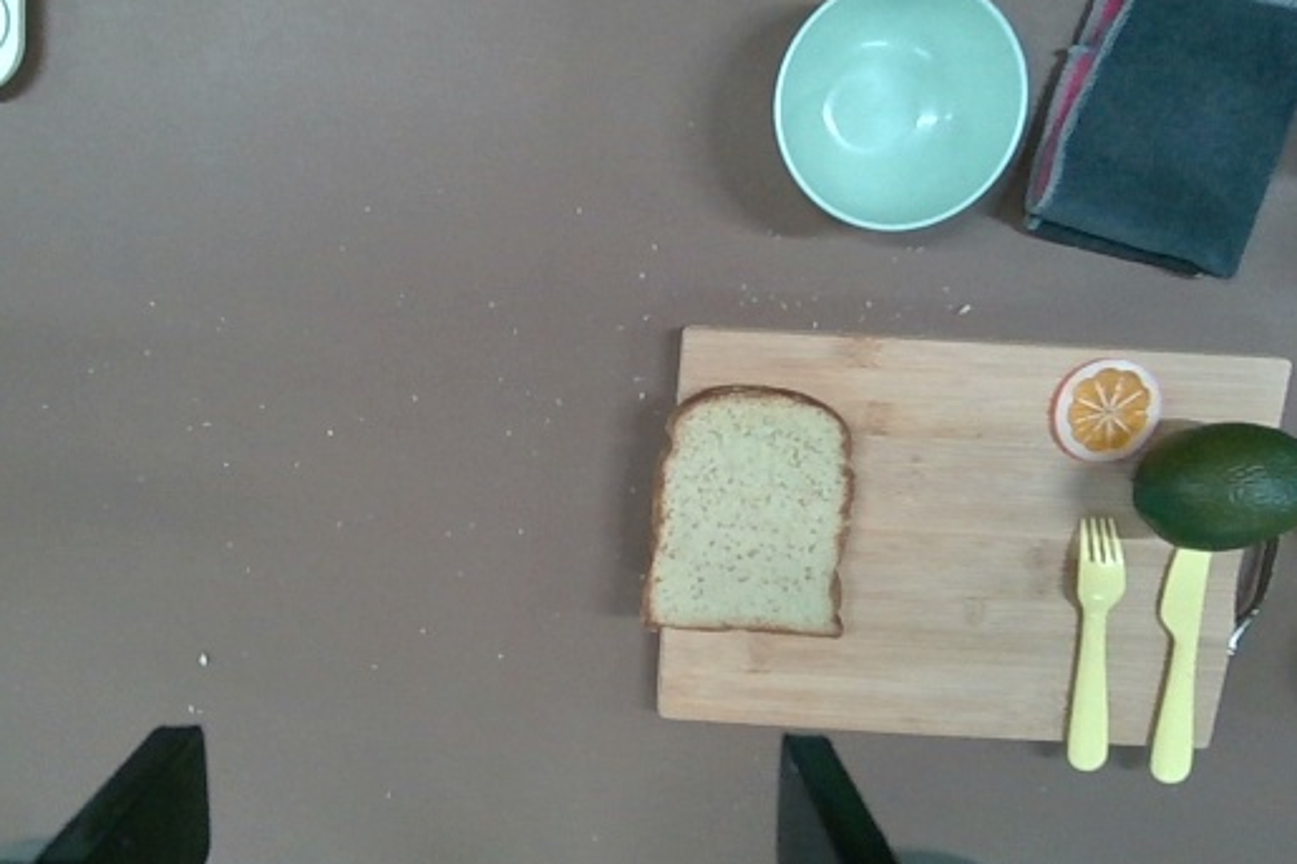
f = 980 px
(1) A card covers exactly one half of the image, right or left. Which half must it be if the wooden cutting board located at <958, 610> is hidden?
Solution: right
(2) If a spotlight crossed the photo starting at the right edge, would it light the wooden cutting board located at <958, 610> before or after lighting the centre?
Solution: before
